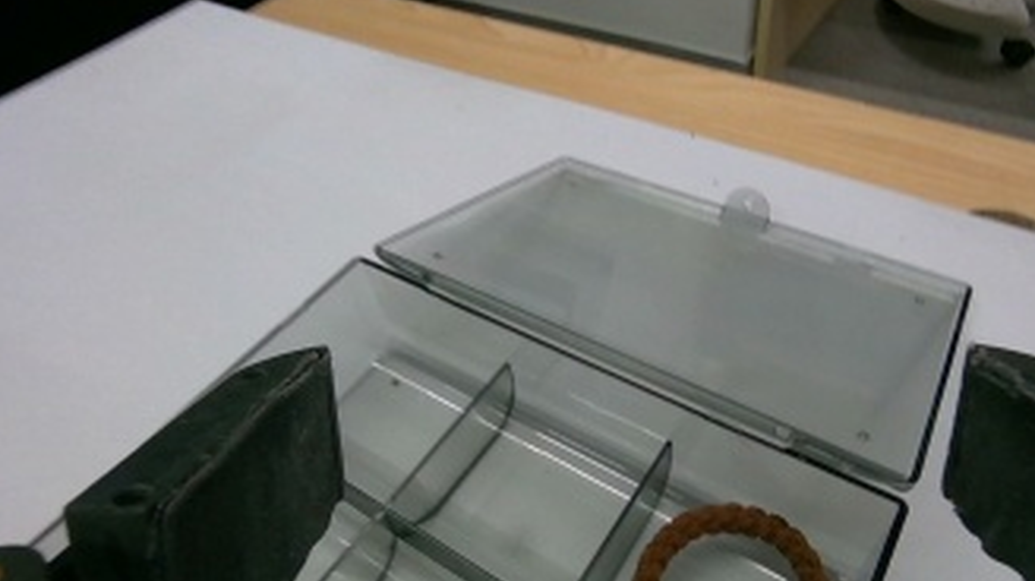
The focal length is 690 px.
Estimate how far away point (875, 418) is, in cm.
22.6
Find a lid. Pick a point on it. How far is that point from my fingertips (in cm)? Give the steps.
Where the fingertips would meet: pixel (636, 368), depth ≈ 11.2 cm
Lid: pixel (787, 329), depth ≈ 25.3 cm
Ahead = object depth − fingertip depth = 25.3 − 11.2 = 14.1 cm
Right of the fingertips ≈ 6.7 cm
Down from the fingertips ≈ -0.6 cm
Total distance = √(ahead² + right² + down²) = √(14.1² + 6.7² + (-0.6)²) = 15.6 cm
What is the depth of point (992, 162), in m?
0.344
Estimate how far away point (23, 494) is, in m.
0.234
